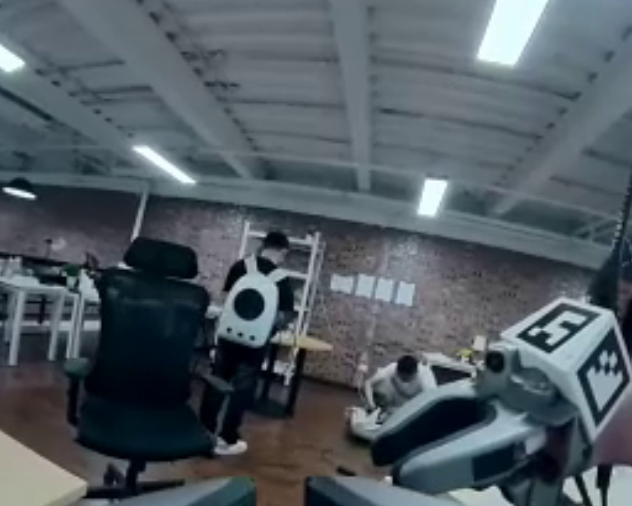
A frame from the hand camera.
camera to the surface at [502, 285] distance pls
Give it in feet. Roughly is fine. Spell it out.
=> Fifteen feet
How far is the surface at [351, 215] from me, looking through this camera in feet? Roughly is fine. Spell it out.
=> Sixteen feet
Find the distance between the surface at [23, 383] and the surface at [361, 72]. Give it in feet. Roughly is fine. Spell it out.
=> Eleven feet
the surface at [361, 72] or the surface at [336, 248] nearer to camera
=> The surface at [361, 72]
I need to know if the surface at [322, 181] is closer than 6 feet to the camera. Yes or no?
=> No
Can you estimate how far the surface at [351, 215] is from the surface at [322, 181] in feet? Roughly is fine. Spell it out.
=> Two feet
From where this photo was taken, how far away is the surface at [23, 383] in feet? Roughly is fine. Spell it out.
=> Seven feet
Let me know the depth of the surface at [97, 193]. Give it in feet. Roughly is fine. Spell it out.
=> Fourteen feet
